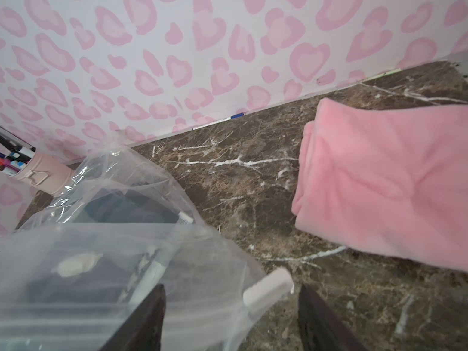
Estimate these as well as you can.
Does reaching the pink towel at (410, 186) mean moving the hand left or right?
Right
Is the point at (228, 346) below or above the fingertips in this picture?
Below
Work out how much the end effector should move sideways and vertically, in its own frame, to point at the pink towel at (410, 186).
216 mm right, 26 mm down
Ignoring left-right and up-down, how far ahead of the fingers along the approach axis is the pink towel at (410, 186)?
155 mm
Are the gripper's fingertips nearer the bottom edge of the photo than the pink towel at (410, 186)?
Yes
